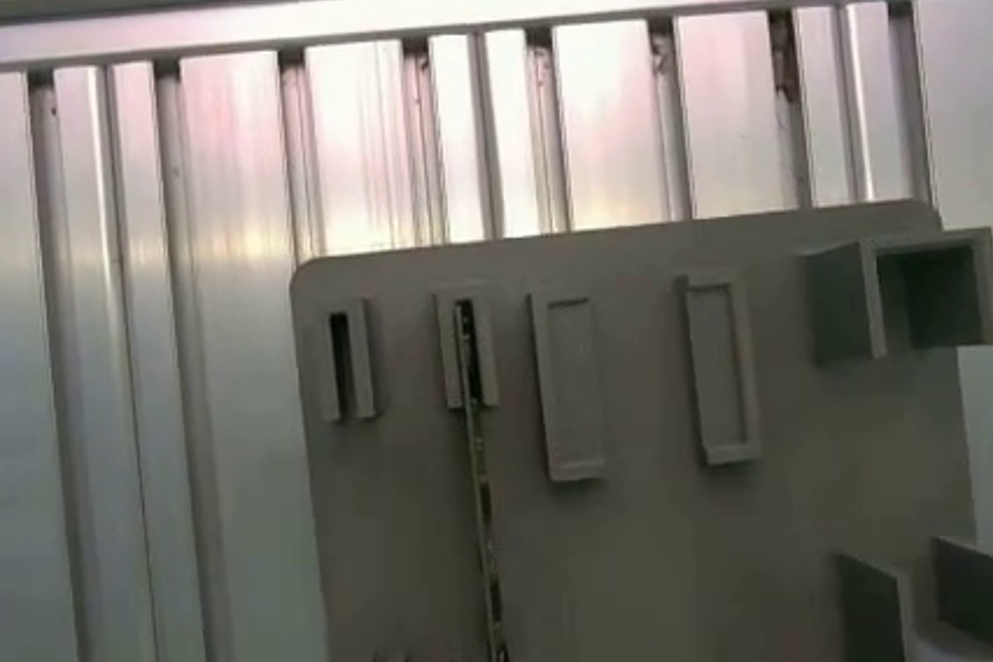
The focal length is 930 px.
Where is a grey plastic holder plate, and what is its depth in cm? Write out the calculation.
Location: (686, 472)
Endpoints: (324, 585), (971, 520)
Apparent span = √((971 - 324)² + (585 - 520)²) = 650 px
Actual span ≈ 20.4 cm
Depth = focal length × actual span / apparent span = 930 × 20.4 / 650 = 29.2 cm
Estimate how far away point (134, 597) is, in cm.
29.0
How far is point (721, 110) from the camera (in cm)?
29.7
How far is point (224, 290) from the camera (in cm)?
29.3
